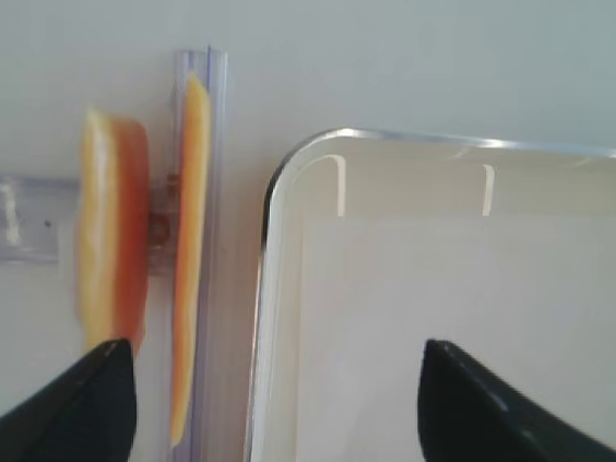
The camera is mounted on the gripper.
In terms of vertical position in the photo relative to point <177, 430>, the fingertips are further up.
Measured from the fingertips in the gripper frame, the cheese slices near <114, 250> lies 3.9 cm to the left, 2.1 cm up and 1.6 cm forward.
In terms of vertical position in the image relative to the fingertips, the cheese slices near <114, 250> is further up.
